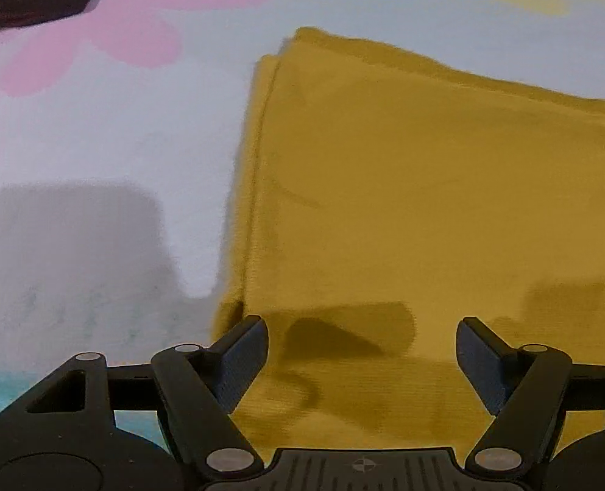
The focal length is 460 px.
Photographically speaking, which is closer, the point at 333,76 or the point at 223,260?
the point at 223,260

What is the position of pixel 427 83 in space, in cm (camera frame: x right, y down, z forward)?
(7.0, -9.3, 24.2)

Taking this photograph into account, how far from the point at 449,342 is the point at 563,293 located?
2.53 inches

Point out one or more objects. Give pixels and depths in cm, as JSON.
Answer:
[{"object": "flowered bedsheet", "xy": [64, 157], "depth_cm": 22.4}, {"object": "mustard-yellow cloth", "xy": [490, 206], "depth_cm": 20.8}]

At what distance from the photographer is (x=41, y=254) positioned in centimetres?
19.8

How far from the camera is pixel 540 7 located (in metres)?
0.300

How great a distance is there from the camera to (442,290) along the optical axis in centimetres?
19.0

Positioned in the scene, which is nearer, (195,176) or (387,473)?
(387,473)

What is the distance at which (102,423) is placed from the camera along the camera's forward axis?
71 mm

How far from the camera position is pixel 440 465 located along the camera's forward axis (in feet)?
0.198

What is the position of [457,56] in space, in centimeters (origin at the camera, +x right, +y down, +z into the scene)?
(9.8, -12.3, 26.5)

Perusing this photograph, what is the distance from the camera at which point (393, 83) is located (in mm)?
239

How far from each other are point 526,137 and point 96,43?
28.0cm

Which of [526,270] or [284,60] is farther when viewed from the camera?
[284,60]

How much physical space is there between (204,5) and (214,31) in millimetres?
33

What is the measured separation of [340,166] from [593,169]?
147 mm

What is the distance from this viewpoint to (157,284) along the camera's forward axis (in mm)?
193

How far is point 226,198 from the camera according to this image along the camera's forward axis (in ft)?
0.699
